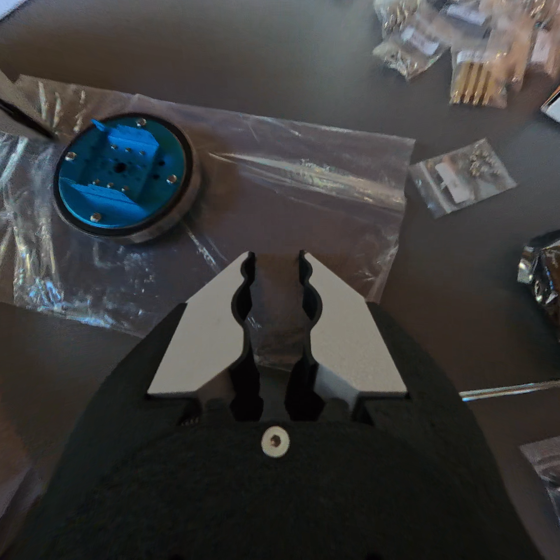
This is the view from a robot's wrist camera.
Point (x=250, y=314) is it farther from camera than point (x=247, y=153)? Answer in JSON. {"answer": false}
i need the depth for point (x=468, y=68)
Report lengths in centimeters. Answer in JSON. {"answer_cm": 17.7}
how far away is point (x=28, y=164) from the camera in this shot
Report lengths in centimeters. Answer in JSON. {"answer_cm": 17.9}
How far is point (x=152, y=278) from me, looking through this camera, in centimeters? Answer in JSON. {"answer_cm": 15.5}
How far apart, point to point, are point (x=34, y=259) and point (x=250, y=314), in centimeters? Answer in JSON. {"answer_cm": 15.5}
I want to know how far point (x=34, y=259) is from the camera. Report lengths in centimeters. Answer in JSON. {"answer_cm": 16.1}
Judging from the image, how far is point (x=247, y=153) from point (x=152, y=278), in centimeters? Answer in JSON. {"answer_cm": 11.2}
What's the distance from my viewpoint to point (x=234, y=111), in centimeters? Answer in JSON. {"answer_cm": 18.3}
